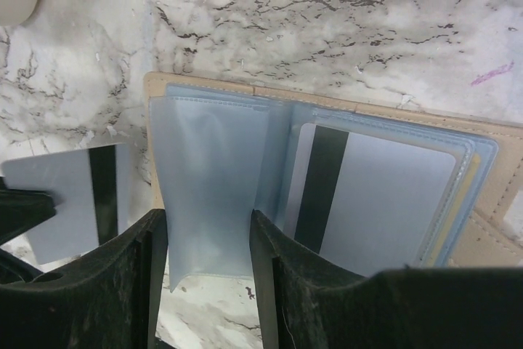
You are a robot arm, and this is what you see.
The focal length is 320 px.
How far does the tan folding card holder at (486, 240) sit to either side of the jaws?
11.0 cm to the right or so.

